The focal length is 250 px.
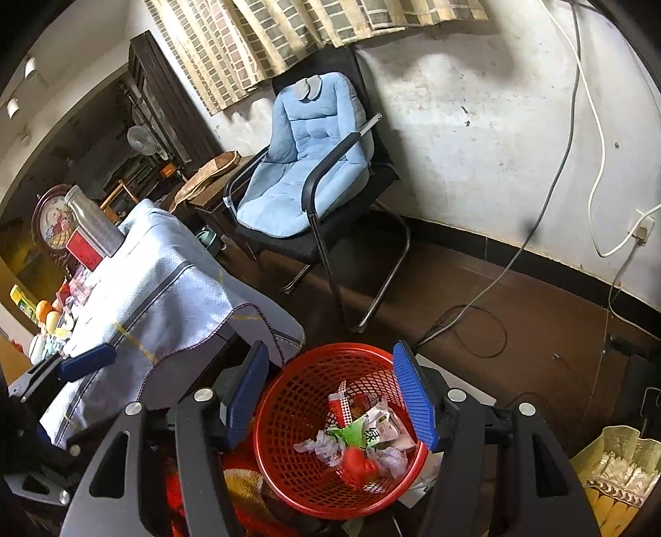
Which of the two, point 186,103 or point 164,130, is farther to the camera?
point 164,130

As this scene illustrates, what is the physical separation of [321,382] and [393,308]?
0.671 meters

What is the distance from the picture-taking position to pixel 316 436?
0.343 metres

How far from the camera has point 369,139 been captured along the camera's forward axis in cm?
66.2

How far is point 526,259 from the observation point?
2.419 feet

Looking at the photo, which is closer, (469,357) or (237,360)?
(237,360)

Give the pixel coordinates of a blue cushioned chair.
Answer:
[305, 173]

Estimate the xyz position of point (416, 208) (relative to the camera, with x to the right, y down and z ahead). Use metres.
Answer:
(0.348, -0.301, 0.984)

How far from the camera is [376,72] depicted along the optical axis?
577 mm

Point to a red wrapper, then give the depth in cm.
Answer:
(357, 462), 24.9 cm

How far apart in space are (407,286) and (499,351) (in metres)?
0.450

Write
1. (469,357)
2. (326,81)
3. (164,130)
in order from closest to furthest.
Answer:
(326,81), (469,357), (164,130)

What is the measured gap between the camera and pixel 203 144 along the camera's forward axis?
158.4 cm

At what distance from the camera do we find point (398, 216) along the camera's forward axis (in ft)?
3.416

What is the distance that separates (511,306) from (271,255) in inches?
50.46

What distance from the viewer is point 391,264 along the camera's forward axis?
1.089 m

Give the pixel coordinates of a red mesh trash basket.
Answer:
[289, 413]

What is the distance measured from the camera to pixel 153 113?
1420mm

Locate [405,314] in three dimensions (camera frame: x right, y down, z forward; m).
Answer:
(0.277, 0.122, 0.923)

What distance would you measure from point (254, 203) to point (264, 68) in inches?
20.67

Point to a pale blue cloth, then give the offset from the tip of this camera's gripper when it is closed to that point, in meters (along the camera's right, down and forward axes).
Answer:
[165,289], offset (-0.151, -0.030, 0.064)
